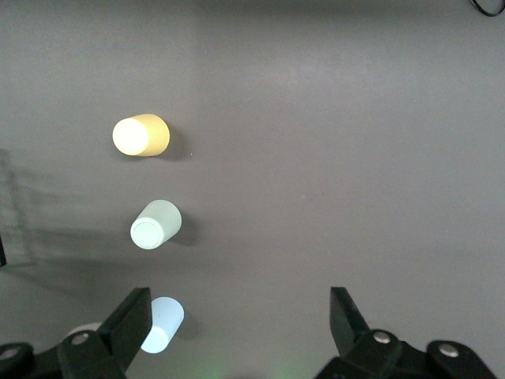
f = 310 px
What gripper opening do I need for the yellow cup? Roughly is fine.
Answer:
7 centimetres or so.
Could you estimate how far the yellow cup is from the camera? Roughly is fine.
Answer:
About 47 centimetres.
